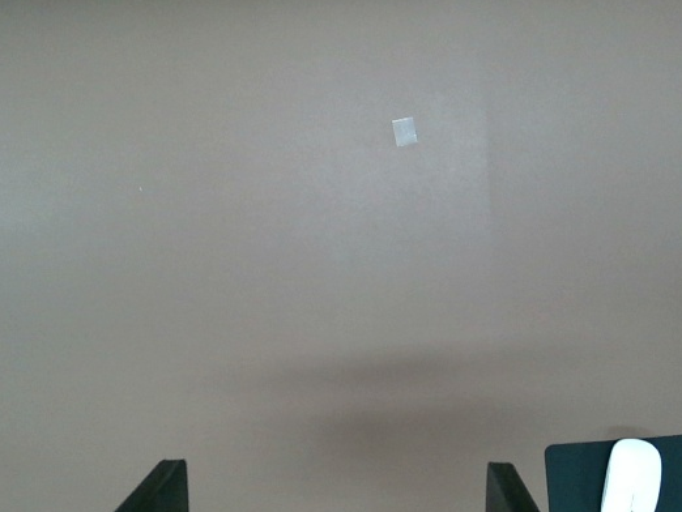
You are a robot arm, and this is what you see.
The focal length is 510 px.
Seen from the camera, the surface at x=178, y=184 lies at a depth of 61.8cm.
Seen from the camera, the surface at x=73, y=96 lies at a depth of 63.2cm.
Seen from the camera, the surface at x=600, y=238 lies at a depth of 55.2cm.
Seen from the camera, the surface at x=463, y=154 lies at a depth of 57.1cm.
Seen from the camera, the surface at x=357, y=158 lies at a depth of 58.8cm.
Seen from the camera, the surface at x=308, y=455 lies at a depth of 60.9cm.
